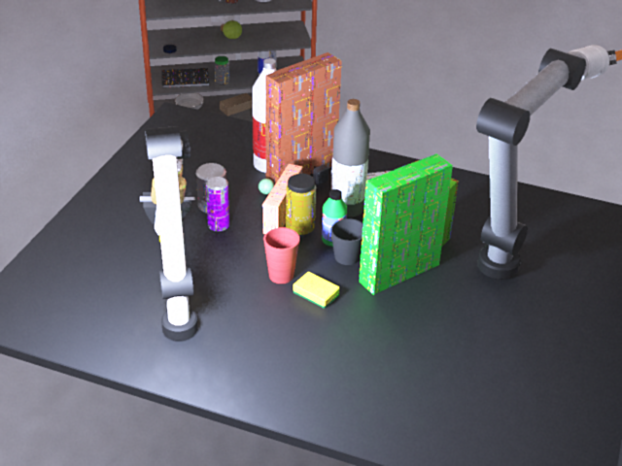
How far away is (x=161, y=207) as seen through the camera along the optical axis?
1.982 m

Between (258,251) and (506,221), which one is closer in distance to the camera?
(506,221)

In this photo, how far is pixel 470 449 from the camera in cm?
193.0

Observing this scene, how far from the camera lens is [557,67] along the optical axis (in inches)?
86.38

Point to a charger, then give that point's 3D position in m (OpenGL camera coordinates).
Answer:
(321, 174), at (0.027, 0.154, -2.590)

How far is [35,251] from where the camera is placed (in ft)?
7.771

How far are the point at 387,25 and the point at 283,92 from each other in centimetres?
265.5

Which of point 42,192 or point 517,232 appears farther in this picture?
point 42,192

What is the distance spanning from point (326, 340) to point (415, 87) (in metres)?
2.508

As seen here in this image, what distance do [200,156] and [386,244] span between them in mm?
724

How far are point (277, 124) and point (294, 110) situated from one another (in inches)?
2.26

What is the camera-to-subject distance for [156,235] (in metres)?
2.429

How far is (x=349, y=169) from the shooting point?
7.918 feet

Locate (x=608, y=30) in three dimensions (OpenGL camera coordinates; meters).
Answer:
(1.490, 1.014, -4.951)

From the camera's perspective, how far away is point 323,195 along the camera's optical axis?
257.4 centimetres

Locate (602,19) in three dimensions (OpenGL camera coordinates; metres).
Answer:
(1.483, 1.087, -5.043)

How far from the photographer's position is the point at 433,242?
230.2 cm

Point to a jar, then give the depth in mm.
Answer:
(300,203), 2375 mm
